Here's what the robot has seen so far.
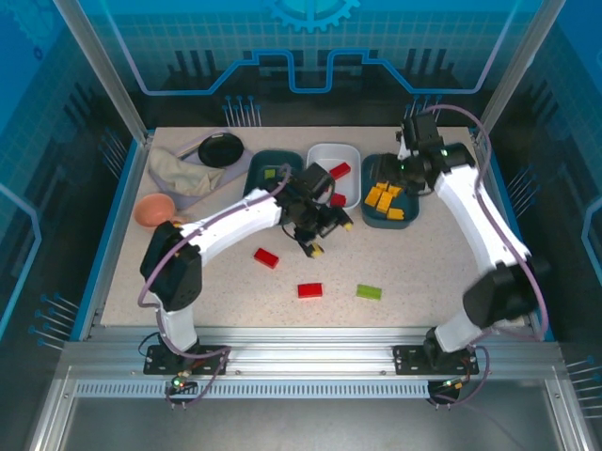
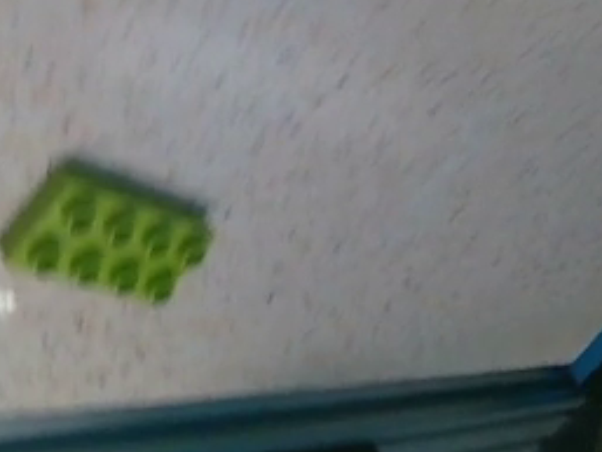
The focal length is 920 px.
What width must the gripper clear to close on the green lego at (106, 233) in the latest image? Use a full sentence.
The width across the green lego at (106, 233) in the latest image works out to 3.5 centimetres.

